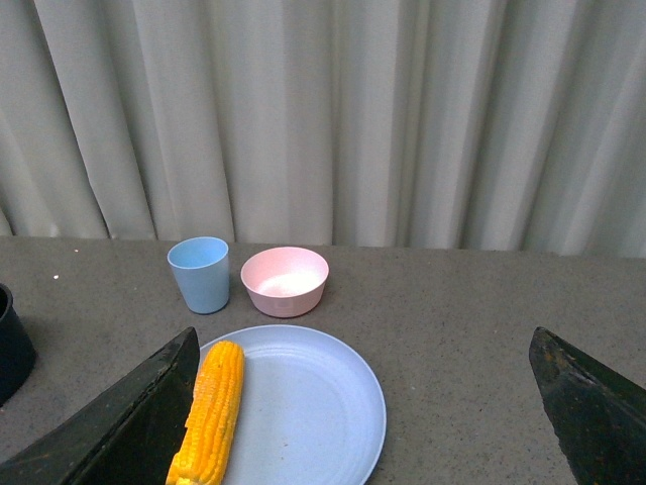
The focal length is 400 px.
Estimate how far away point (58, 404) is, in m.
0.419
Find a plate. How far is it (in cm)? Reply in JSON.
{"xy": [303, 404], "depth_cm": 40.7}
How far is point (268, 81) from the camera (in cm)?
56.0
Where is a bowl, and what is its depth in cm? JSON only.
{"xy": [285, 279], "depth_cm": 59.5}
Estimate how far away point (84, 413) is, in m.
0.070
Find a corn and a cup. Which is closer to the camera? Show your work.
Corn: pixel (210, 408), depth ≈ 35.2 cm
Cup: pixel (199, 274), depth ≈ 49.4 cm
Comparison: 35.2 < 49.4
Closer: corn
